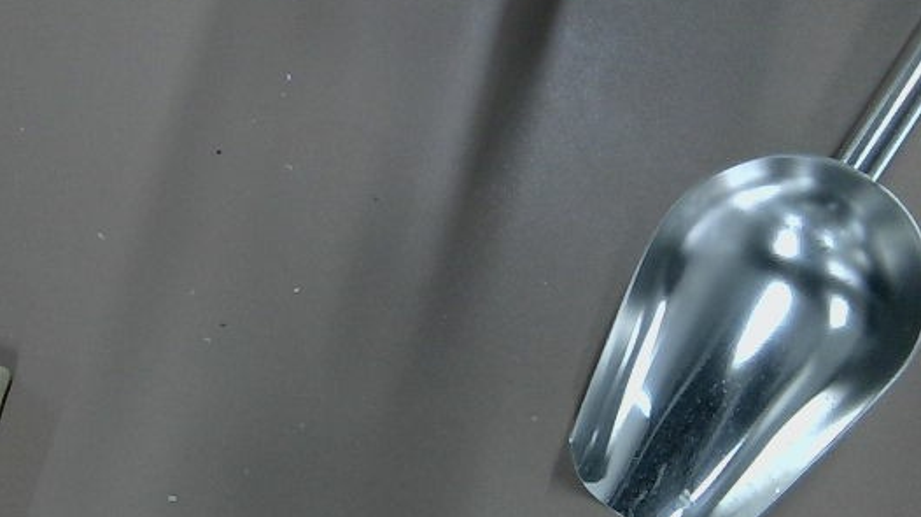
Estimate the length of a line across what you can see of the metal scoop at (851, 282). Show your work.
Real span ≈ 8.9 cm
Edge pixels: (732, 168), (916, 345)
Apparent span = √((916 − 732)² + (345 − 168)²) = 255 px
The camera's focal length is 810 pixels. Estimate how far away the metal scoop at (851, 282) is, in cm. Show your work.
Depth = focal length × real span ÷ apparent span = 810 × 8.9 ÷ 255 = 28.3 cm
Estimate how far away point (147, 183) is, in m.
0.34
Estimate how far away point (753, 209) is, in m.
0.29
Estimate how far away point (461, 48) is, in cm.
34.5
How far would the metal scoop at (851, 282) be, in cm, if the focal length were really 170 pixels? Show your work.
Depth = focal length × real span ÷ apparent span = 170 × 8.9 ÷ 255 = 5.9 cm
